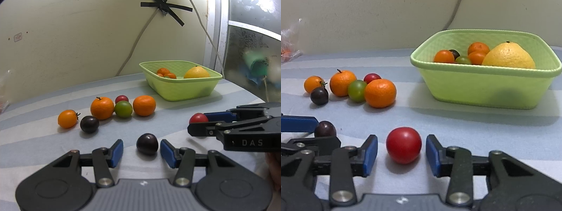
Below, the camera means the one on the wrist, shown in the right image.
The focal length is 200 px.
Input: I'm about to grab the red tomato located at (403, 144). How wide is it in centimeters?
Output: My estimate is 2.7 centimeters.
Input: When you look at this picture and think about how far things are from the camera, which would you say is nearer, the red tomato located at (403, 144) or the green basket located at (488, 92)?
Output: The red tomato sits closer.
